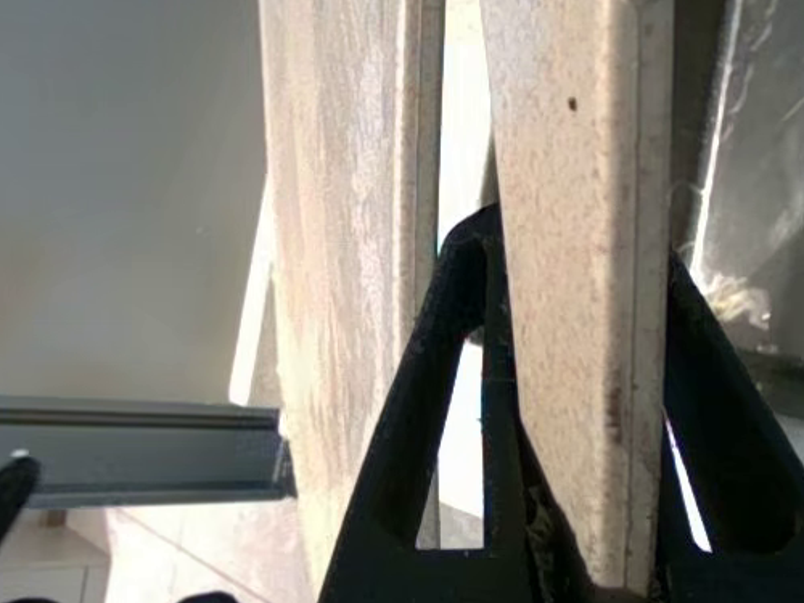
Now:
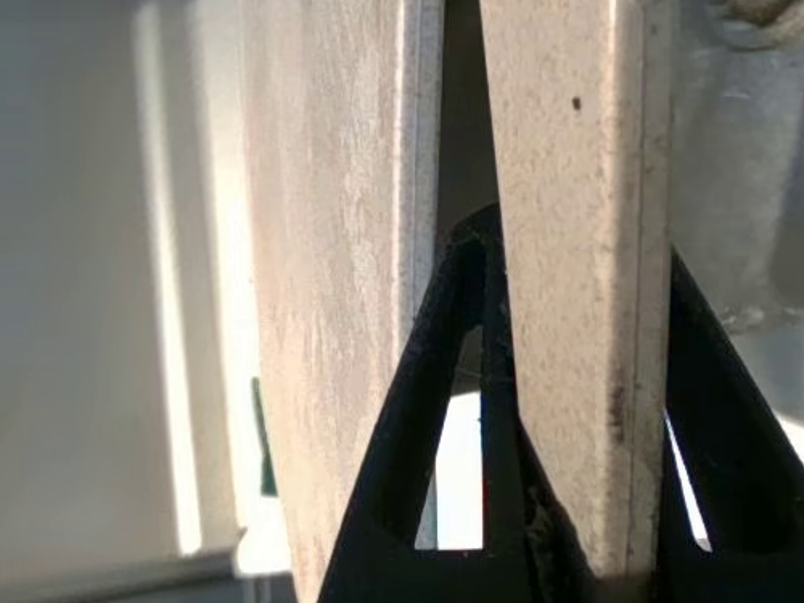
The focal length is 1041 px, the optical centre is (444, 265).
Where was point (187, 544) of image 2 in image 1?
[205, 395]
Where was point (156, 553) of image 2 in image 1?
[172, 395]
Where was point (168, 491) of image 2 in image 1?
[200, 335]
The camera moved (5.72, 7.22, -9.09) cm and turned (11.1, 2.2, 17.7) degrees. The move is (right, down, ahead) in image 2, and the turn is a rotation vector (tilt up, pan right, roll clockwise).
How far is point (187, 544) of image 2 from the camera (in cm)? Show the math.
Same point in image 1: (205, 395)
Lens distortion: small
With the camera's turn undone = (205, 395) rotated by (-11.1, -2.2, -17.7) degrees = (236, 685)
Disparity in y = 685 - 544 = 141 px
Pixels from centre = 685 - 265 = 420 px
Depth = (focal length * move down - pixels from centre * move ahead) / disparity = (1041 * 7.22 - 420 * (-9.09)) / 141 = (7516.02 - (-3817.8)) / 141 = 11333.82 / 141 = 80.4 cm
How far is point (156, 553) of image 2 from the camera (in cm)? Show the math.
Same point in image 1: (172, 395)
Lens distortion: small
With the camera's turn undone = (172, 395) rotated by (-11.1, -2.2, -17.7) degrees = (202, 697)
Disparity in y = 697 - 553 = 144 px
Pixels from centre = 697 - 265 = 432 px
Depth = (focal length * move down - pixels from centre * move ahead) / disparity = (1041 * 7.22 - 432 * (-9.09)) / 144 = (7516.02 - (-3926.88)) / 144 = 11442.9 / 144 = 79.5 cm
